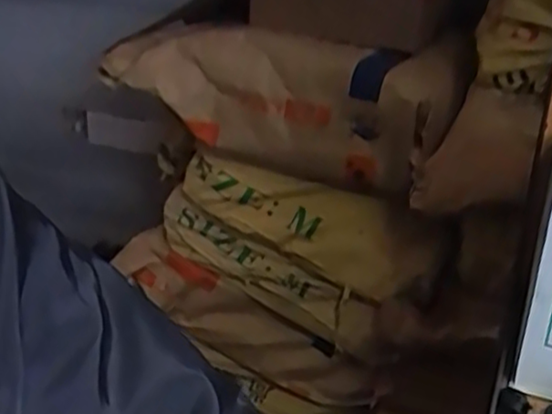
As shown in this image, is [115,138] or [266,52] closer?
[266,52]

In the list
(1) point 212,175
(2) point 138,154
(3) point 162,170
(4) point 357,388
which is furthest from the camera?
(2) point 138,154

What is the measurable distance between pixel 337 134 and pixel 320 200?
11.7 centimetres

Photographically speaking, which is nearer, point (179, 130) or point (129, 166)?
point (179, 130)

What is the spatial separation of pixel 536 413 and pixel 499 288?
1.852 feet

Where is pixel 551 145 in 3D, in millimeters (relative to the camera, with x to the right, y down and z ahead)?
(184, -41, 472)

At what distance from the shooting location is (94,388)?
0.864ft

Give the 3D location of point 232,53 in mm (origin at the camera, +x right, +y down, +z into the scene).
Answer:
(-64, -225, 1033)

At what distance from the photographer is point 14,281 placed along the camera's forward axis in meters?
0.238

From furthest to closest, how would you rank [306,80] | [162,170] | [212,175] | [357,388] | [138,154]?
1. [138,154]
2. [162,170]
3. [357,388]
4. [212,175]
5. [306,80]

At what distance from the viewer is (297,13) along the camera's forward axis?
1.159m

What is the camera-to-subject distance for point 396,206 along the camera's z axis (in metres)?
0.955

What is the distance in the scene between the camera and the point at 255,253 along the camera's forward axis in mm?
1197

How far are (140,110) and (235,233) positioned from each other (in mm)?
652

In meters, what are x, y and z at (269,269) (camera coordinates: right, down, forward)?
(-0.011, 0.106, 1.197)

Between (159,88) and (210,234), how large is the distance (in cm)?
29.1

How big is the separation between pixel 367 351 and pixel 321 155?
13.02 inches

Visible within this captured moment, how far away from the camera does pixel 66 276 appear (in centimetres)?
26.5

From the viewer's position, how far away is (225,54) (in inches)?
40.86

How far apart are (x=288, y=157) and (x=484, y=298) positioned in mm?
358

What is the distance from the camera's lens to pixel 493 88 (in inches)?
37.15

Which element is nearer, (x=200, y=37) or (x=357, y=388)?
(x=200, y=37)

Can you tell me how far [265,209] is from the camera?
1127mm
